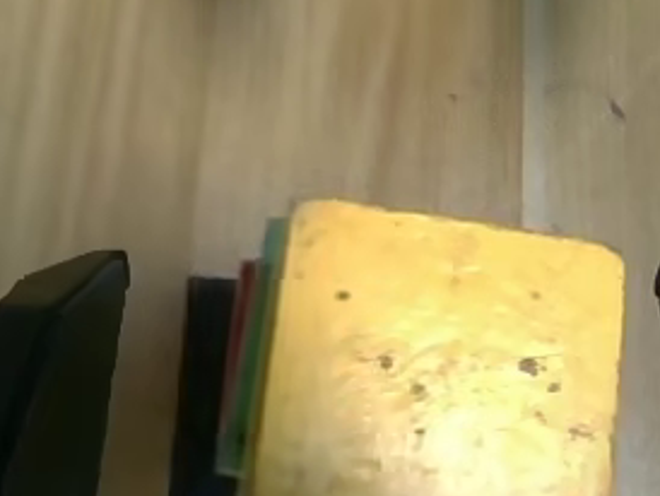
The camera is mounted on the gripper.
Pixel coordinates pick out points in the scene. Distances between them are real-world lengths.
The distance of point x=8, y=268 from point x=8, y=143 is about 3.1 cm.
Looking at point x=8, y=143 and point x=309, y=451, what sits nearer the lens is point x=309, y=451.
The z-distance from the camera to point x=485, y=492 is 10.3 cm.
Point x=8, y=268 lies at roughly 22.3 cm from the camera.
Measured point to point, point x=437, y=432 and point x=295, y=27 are 16.3 cm apart.
